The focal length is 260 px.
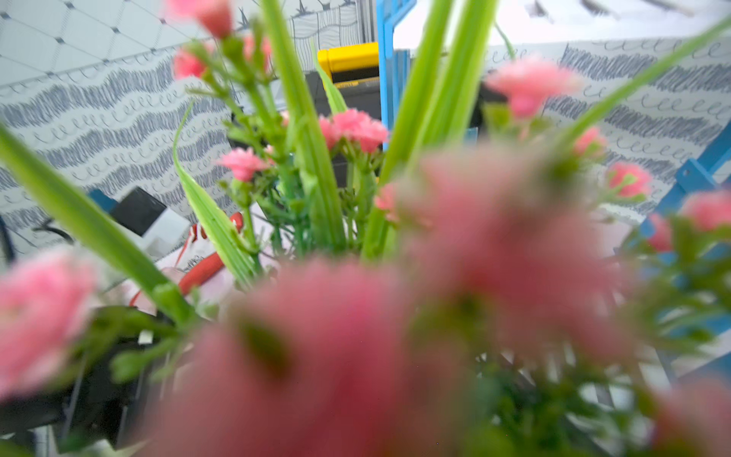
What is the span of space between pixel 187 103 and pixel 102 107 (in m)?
0.10

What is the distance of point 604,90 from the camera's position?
35.7cm

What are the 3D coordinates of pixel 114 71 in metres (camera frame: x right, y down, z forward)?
(-0.339, -0.194, 0.349)

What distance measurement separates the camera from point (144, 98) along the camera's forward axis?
38.2 cm

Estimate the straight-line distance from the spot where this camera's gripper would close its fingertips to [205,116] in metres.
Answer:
0.50

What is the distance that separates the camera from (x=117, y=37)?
33.9cm

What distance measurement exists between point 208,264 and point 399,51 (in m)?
0.38

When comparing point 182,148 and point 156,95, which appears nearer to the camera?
point 156,95

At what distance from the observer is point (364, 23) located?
1.870 ft

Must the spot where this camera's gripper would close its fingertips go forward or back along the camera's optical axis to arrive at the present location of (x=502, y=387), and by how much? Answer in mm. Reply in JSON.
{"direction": "back", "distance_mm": 47}

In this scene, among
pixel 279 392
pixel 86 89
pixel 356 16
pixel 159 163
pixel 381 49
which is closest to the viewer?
pixel 279 392

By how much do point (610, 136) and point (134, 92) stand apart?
70.0cm

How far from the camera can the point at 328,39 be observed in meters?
0.54

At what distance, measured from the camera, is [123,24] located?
1.110 feet

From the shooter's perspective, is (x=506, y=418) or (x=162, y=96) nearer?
(x=506, y=418)

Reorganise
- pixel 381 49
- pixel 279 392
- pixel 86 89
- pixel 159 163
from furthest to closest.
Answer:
pixel 159 163
pixel 86 89
pixel 381 49
pixel 279 392

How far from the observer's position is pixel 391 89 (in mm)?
199

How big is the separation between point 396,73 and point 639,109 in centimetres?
38.0

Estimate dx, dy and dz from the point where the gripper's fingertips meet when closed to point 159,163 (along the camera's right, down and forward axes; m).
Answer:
(-0.340, -0.144, 0.334)

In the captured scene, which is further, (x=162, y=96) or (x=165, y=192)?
(x=165, y=192)

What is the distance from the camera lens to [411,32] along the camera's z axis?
173 millimetres

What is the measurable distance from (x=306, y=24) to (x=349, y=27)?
111mm

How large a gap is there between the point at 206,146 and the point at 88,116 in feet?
0.48

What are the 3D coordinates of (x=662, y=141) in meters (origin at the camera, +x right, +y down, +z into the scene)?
(0.401, -0.102, 0.340)

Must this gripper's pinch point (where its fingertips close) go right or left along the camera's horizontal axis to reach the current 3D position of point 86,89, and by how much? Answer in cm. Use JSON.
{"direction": "left", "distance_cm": 36.6}

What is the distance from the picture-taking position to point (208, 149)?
1.545 ft

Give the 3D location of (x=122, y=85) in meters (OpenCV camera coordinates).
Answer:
(-0.339, -0.181, 0.361)
